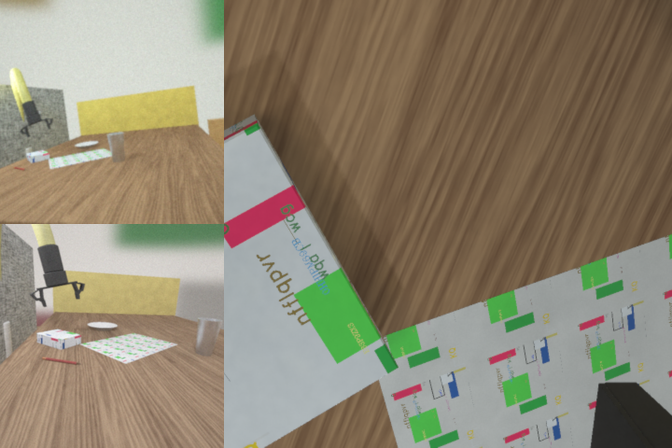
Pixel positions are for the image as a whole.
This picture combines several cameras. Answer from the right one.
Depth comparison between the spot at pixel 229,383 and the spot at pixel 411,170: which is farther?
the spot at pixel 411,170
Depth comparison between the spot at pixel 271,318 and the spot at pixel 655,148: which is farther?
the spot at pixel 655,148
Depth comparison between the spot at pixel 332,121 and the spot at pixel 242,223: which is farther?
the spot at pixel 332,121
